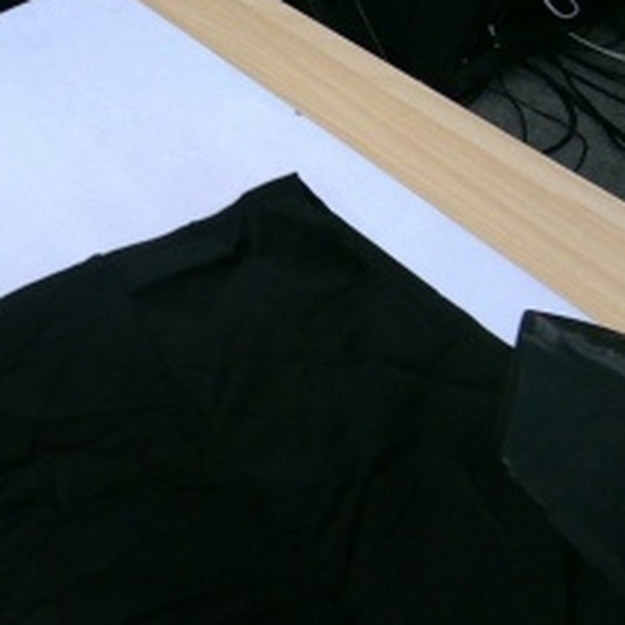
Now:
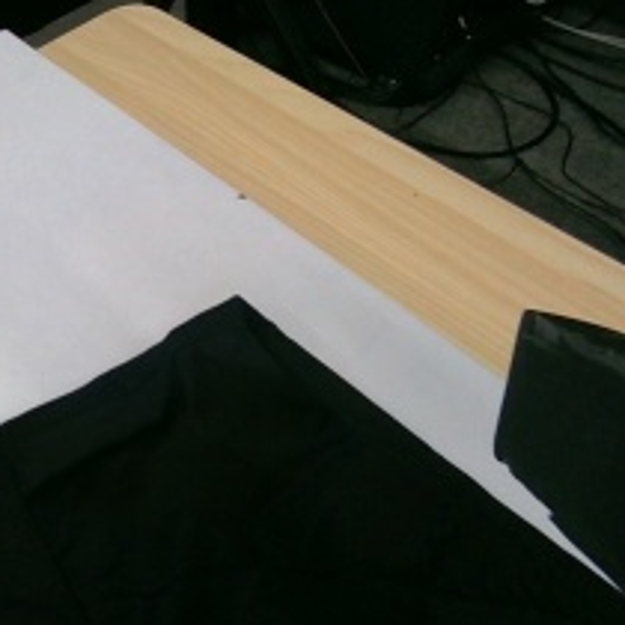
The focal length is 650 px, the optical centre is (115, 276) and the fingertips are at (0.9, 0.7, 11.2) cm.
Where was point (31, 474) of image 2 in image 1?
[133, 281]
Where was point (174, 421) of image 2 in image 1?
[241, 259]
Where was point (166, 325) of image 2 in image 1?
[235, 197]
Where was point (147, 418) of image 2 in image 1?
[223, 252]
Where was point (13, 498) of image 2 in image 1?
[120, 295]
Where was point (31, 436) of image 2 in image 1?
[130, 259]
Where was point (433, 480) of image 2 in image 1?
[439, 310]
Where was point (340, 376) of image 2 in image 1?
[370, 240]
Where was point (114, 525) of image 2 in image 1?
[195, 322]
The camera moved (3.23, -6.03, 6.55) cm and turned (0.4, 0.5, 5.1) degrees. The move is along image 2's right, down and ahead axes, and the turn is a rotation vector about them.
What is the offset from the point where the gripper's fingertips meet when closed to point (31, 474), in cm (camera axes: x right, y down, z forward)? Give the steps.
In image 1: (133, 281)
Lens distortion: small
Without the rotation = (133, 281) rotated by (-0.4, -0.5, -5.1) degrees = (128, 284)
Parallax in y = 284 − 474 = -190 px
Pixels from centre = 284 − 276 = 8 px
Depth = (focal length × move down − pixels from centre × move ahead) / parallax = (650 × (-6.03) − 8 × 6.55) / (-190) = (-3919.5 − 52.4) / (-190) = -3971.9 / (-190) = 20.9 cm
Right of the camera = (x − centre x) × depth / focal length = (31 − 115) × 20.9 / 650 = -2.7 cm
Down from the camera = (y − centre y) × depth / focal length = (474 − 276) × 20.9 / 650 = 6.4 cm
From the fingertips = (right, down, depth) − fingertips = (-2.7, 6.4, 20.9) − (0.9, 0.7, 11.2) = (-3.6, 5.7, 9.7) cm
Between the fingers? no
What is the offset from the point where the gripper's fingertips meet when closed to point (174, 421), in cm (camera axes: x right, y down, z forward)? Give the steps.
In image 1: (241, 259)
Lens distortion: small
Without the rotation = (241, 259) rotated by (-0.4, -0.5, -5.1) degrees = (233, 253)
Parallax in y = 253 − 421 = -168 px
Pixels from centre = 253 − 276 = -23 px
Depth = (focal length × move down − pixels from centre × move ahead) / parallax = (650 × (-6.03) − (-23) × 6.55) / (-168) = (-3919.5 − (-150.65)) / (-168) = -3768.85 / (-168) = 22.4 cm
Right of the camera = (x − centre x) × depth / focal length = (174 − 115) × 22.4 / 650 = 2.0 cm
Down from the camera = (y − centre y) × depth / focal length = (421 − 276) × 22.4 / 650 = 5.0 cm
From the fingertips = (right, down, depth) − fingertips = (2.0, 5.0, 22.4) − (0.9, 0.7, 11.2) = (1.1, 4.3, 11.2) cm
Between the fingers? no
